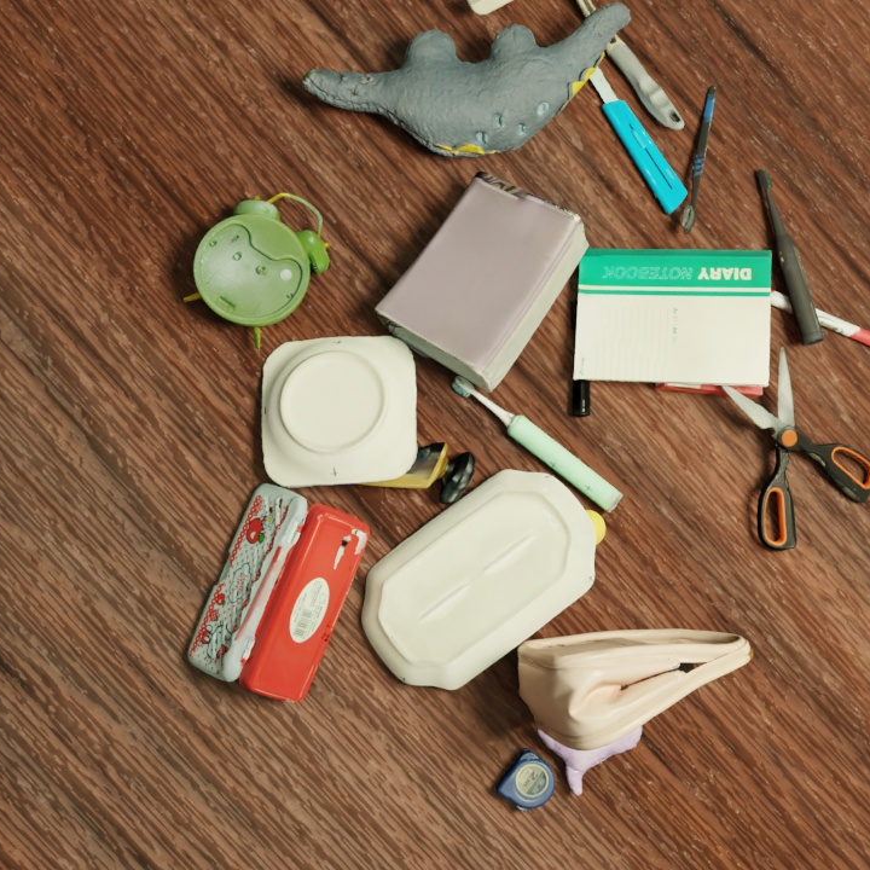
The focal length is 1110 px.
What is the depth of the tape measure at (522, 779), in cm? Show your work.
Edge pixels: (546, 760), (514, 805)
Real size across the view ≈ 5.9 cm
Apparent size = √((546 - 514)² + (805 - 760)²) = 55 px
Depth = focal length · real size / apparent size = 1110 · 5.9 / 55 = 119.1 cm
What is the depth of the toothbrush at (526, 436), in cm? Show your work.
Edge pixels: (454, 377), (617, 506)
Real size across the view ≈ 22.5 cm
Apparent size = √((617 - 454)² + (506 - 377)²) = 208 px
Depth = focal length · real size / apparent size = 1110 · 22.5 / 208 = 120.1 cm
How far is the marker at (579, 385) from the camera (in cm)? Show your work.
Edge pixels: (575, 299), (575, 416)
Real size across the view ≈ 13.0 cm
Apparent size = 416 - 299 = 117 px
Depth = focal length · real size / apparent size = 1110 · 13.0 / 117 = 123.3 cm
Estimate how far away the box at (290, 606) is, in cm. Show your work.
Edge pixels: (317, 503), (242, 686)
Real size across the view ≈ 20.5 cm
Apparent size = √((317 - 242)² + (686 - 503)²) = 198 px
Depth = focal length · real size / apparent size = 1110 · 20.5 / 198 = 114.9 cm
